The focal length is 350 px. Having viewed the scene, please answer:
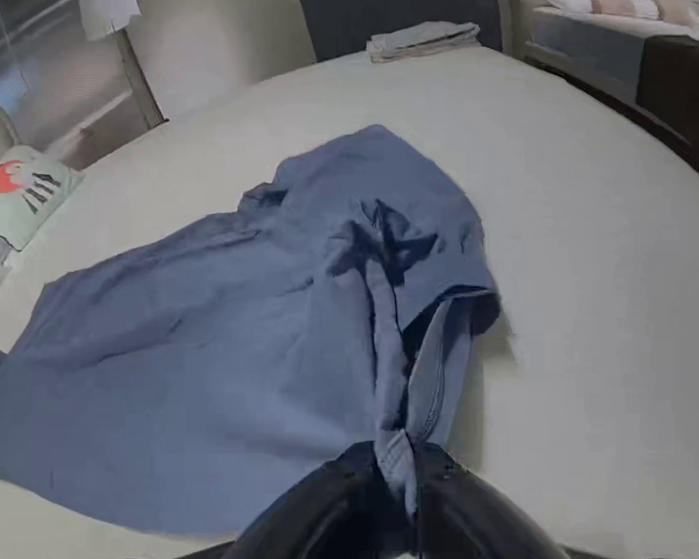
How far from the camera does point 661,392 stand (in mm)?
138

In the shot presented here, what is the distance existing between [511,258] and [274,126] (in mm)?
530

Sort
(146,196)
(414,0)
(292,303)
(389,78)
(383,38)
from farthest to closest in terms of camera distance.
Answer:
(414,0) → (383,38) → (389,78) → (146,196) → (292,303)

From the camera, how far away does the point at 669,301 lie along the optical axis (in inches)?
6.71

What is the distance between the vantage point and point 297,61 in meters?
2.380

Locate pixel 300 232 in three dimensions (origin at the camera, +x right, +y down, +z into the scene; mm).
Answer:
(-44, -42, 310)

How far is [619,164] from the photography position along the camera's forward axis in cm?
28.2

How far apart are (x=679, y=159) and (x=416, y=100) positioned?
0.395 m

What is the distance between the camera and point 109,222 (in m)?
0.567

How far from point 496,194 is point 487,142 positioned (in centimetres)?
11.1

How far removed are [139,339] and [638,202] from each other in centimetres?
45.7

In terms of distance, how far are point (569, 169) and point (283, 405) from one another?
0.329m

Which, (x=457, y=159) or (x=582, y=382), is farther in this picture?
(x=457, y=159)

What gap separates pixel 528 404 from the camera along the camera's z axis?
0.164 meters

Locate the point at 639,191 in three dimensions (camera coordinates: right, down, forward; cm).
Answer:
(26.6, -8.8, 24.8)

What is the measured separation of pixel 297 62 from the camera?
7.825ft

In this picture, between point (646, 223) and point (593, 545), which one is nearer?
point (593, 545)

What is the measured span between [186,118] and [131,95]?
1.712 metres

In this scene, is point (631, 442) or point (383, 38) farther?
point (383, 38)

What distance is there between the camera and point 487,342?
0.196 metres

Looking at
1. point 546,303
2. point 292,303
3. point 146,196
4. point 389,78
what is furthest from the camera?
point 389,78

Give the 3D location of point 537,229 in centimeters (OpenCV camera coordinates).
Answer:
(14.7, -4.1, 25.0)

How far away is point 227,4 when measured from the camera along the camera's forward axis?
2.018m
